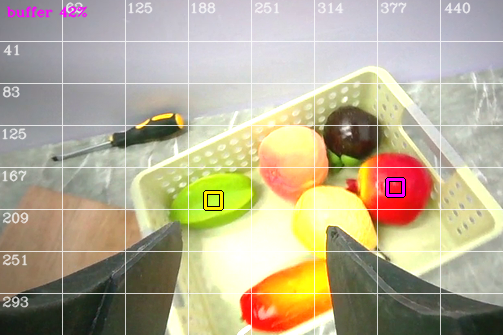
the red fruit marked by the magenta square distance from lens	13.2 inches
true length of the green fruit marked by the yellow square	4.0 inches
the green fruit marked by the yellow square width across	2.2 inches
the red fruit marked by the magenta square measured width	2.7 inches
